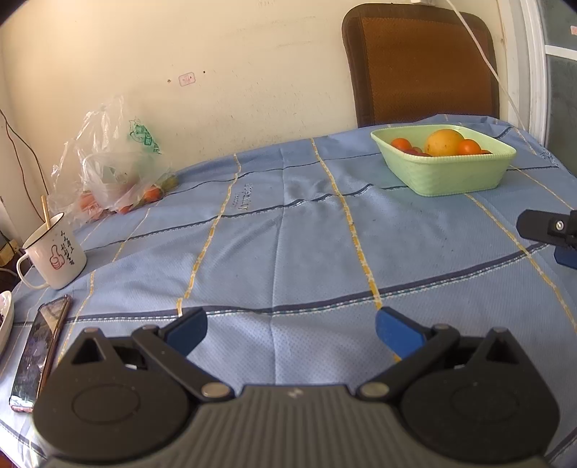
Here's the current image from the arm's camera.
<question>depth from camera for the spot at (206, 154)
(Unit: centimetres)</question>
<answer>53.0</answer>
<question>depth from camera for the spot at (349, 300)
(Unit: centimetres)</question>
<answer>19.0</answer>
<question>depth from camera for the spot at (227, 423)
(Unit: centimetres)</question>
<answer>4.6</answer>
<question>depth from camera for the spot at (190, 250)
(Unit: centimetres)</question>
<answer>28.1</answer>
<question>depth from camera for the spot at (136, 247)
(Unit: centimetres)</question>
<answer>31.8</answer>
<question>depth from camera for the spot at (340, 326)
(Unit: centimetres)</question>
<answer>17.2</answer>
